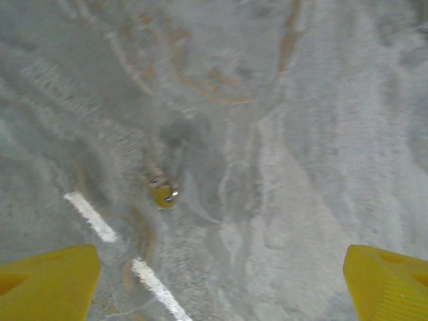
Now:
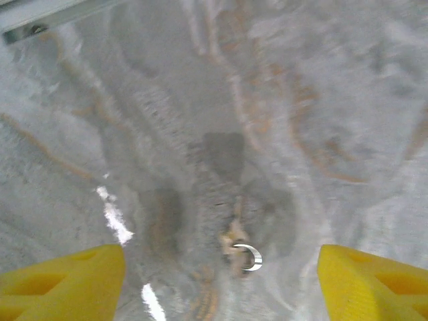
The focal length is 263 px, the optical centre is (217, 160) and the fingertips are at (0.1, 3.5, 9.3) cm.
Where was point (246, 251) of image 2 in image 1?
[165, 184]
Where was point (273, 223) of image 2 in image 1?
[182, 154]
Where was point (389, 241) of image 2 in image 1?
[283, 144]
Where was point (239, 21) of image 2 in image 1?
out of view
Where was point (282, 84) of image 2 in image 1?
[155, 30]
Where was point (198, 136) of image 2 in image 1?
[93, 95]
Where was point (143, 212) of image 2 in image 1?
[65, 176]
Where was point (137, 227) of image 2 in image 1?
[63, 190]
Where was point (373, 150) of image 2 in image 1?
[250, 70]
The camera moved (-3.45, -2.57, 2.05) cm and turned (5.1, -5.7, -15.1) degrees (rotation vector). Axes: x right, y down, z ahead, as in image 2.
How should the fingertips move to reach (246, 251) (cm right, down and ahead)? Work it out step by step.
In image 1: (165, 184)
Lens distortion: small
Corrected for the turn = (165, 184) rotated by (-5.1, 5.7, 15.1) degrees = (184, 196)
Parallax in x = 184 − 246 = -62 px
Pixels from centre = 184 − 217 = -33 px
Depth = (focal length × move right − pixels from centre × move ahead) / parallax = (263 × (-3.45) − (-33) × 2.05) / (-62) = (-907.35 − (-67.65)) / (-62) = -839.7 / (-62) = 13.5 cm
Right of the camera = (x − centre x) × depth / focal length = (246 − 217) × 13.5 / 263 = 1.5 cm
Down from the camera = (y − centre y) × depth / focal length = (251 − 160) × 13.5 / 263 = 4.7 cm
From the fingertips = (right, down, depth) − fingertips = (1.5, 4.7, 13.5) − (0.1, 3.5, 9.3) = (1.4, 1.2, 4.2) cm
Between the fingers? no
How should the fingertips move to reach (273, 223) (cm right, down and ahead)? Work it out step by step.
In image 1: (182, 154)
Lens distortion: small
Corrected for the turn = (182, 154) rotated by (-5.1, 5.7, 15.1) degrees = (208, 172)
Parallax in x = 208 − 273 = -65 px
Pixels from centre = 208 − 217 = -9 px
Depth = (focal length × move right − pixels from centre × move ahead) / parallax = (263 × (-3.45) − (-9) × 2.05) / (-65) = (-907.35 − (-18.45)) / (-65) = -888.9 / (-65) = 13.7 cm
Right of the camera = (x − centre x) × depth / focal length = (273 − 217) × 13.7 / 263 = 2.9 cm
Down from the camera = (y − centre y) × depth / focal length = (223 − 160) × 13.7 / 263 = 3.3 cm
From the fingertips = (right, down, depth) − fingertips = (2.9, 3.3, 13.7) − (0.1, 3.5, 9.3) = (2.8, -0.2, 4.4) cm
Between the fingers? no
